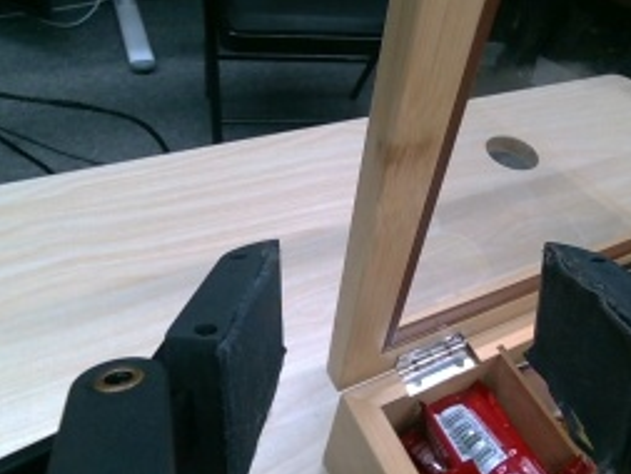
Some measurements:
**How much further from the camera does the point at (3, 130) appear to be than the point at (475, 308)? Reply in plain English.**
The additional distance from the camera to the point at (3, 130), beyond the point at (475, 308), is 114.9 cm.

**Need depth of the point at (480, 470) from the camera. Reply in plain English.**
The estimated depth of the point at (480, 470) from the camera is 21.7 cm.

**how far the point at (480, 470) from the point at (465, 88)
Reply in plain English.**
A straight line from the point at (480, 470) to the point at (465, 88) would be 16.0 cm long.

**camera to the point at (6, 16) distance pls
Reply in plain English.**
Seen from the camera, the point at (6, 16) lies at a depth of 175.3 cm.

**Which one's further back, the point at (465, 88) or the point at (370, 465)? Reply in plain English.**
Comparing the point at (465, 88) with the point at (370, 465), the object at greater depth is the point at (370, 465).

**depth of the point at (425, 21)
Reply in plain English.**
The distance between the lens and the point at (425, 21) is 12.4 cm.

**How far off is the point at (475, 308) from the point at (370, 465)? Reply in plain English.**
distance from the point at (370, 465) to the point at (475, 308) is roughly 8.4 cm

